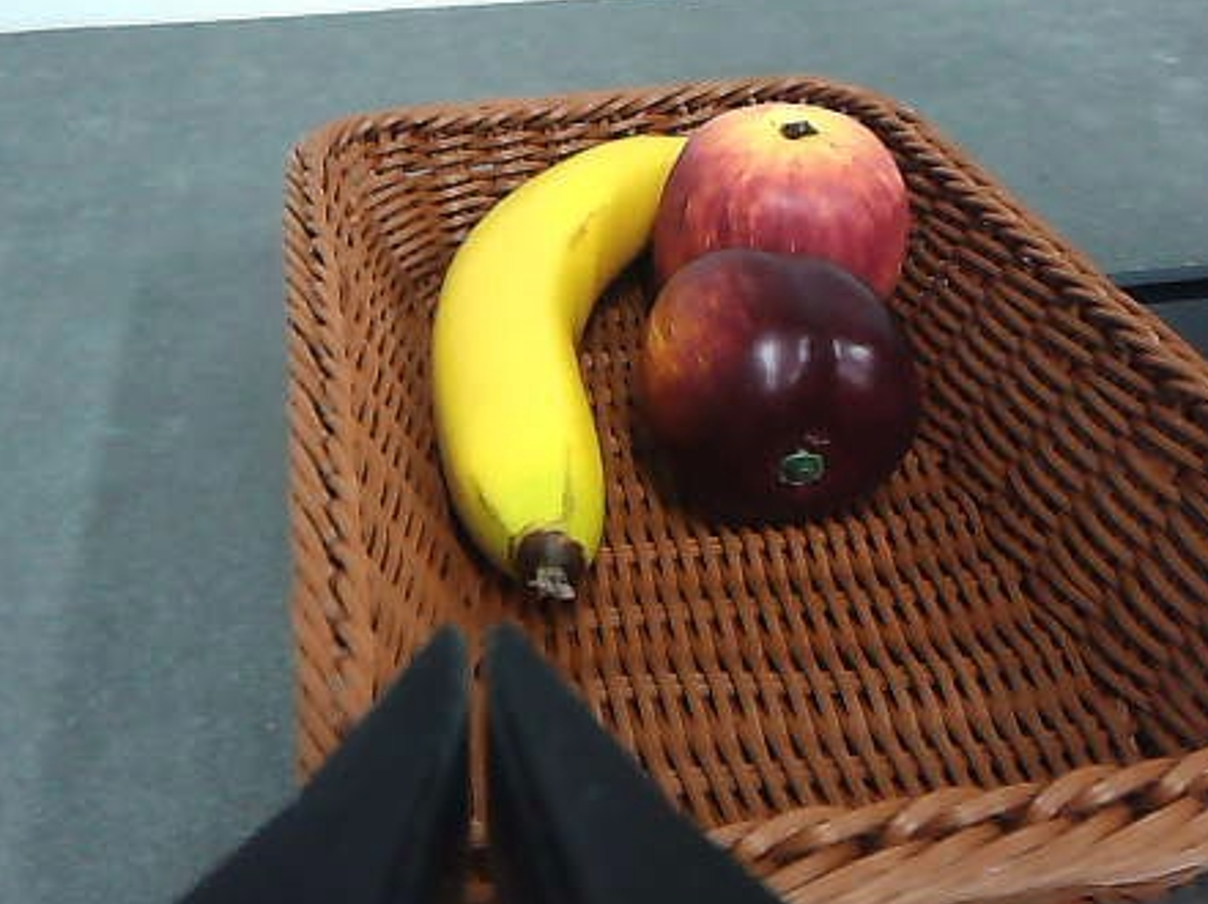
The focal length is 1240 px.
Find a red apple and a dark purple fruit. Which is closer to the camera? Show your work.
Red apple: at (779, 195), depth ≈ 33.8 cm
Dark purple fruit: at (779, 382), depth ≈ 28.3 cm
Comparison: 28.3 < 33.8
Closer: dark purple fruit
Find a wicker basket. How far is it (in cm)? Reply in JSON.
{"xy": [1034, 804], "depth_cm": 18.4}
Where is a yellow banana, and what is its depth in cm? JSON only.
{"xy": [527, 346], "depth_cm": 31.0}
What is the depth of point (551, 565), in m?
0.260
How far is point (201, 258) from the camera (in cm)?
47.1
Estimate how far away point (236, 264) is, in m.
0.468
